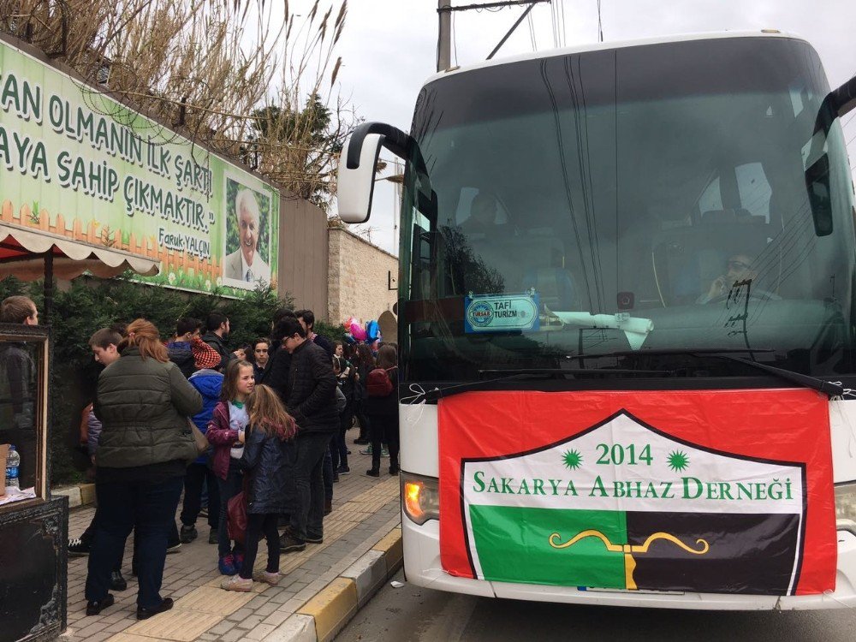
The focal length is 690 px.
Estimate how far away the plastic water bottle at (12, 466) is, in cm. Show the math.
Opposite edges: (14, 445), (12, 487)
Actual span ≈ 20.5 cm
Span in the image = √((14 - 12)² + (487 - 445)²) = 42 px
Depth = focal length × actual span / span in the image = 690 × 20.5 / 42 = 336.8 cm
